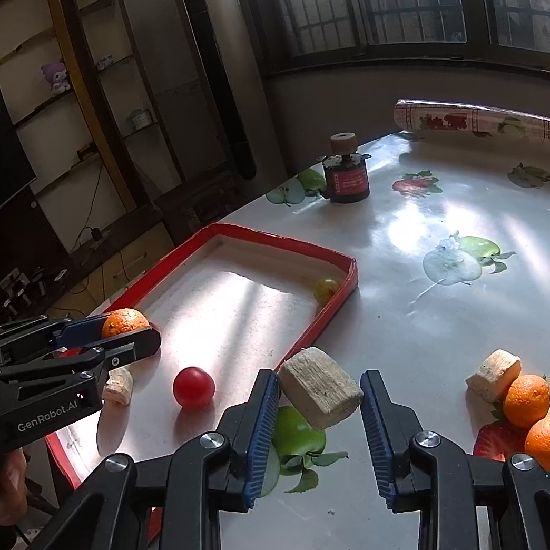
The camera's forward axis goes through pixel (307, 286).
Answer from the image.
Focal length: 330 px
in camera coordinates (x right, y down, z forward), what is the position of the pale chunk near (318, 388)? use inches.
(0.0, 1.3, 4.4)
